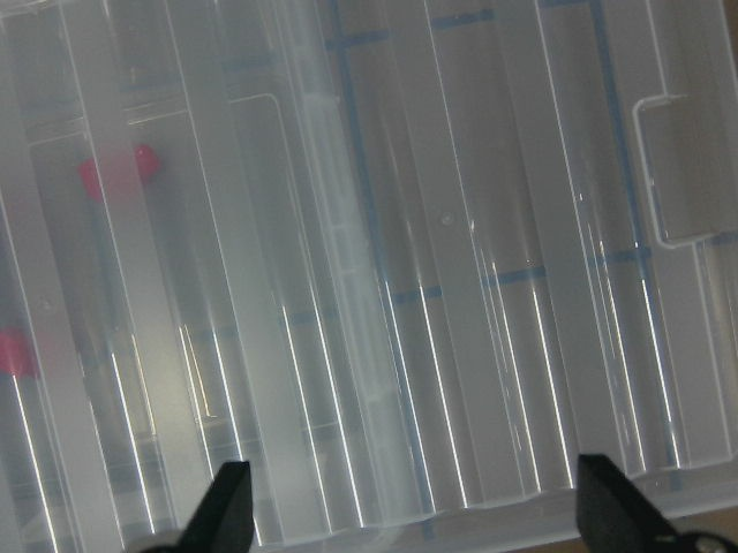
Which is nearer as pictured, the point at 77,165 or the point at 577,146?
the point at 77,165

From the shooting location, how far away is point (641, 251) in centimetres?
49.6

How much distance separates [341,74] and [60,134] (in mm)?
238

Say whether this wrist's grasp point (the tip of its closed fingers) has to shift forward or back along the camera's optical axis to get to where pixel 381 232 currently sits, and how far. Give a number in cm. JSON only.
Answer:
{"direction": "forward", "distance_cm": 33.6}

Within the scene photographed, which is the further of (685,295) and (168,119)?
(685,295)

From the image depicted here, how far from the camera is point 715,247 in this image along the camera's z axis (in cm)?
49.5

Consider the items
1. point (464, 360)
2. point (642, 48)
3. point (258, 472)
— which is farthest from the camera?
point (642, 48)

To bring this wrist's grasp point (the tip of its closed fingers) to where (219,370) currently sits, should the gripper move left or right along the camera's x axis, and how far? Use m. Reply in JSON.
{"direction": "left", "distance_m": 0.117}

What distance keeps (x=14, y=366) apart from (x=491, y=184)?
1.335ft

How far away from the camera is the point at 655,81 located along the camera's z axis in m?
0.487

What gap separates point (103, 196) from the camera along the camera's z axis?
36.7 cm

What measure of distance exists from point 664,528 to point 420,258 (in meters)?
0.393

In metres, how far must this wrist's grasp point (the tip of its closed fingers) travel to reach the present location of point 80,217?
0.314

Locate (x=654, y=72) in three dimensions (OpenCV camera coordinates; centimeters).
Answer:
(25.8, -18.6, 48.6)

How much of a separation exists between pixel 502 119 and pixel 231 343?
12.28 inches

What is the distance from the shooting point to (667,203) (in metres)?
0.493

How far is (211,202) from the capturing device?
1.206 feet

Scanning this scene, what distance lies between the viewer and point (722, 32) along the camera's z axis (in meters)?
0.484

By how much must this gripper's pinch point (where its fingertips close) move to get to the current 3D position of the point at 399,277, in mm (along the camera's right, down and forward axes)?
(14, -57, 338)

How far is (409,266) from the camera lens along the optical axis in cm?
49.8

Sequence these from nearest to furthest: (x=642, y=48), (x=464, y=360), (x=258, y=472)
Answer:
1. (x=258, y=472)
2. (x=464, y=360)
3. (x=642, y=48)

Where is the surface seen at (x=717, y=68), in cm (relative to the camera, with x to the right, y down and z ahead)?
(31.6, -19.0, 48.6)

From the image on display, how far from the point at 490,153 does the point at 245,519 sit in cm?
41.9

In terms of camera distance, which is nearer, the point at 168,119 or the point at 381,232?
the point at 168,119

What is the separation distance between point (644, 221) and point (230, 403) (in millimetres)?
395

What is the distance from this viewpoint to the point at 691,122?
48.9 centimetres

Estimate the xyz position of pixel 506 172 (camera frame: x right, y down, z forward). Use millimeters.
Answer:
(124, -96, 493)
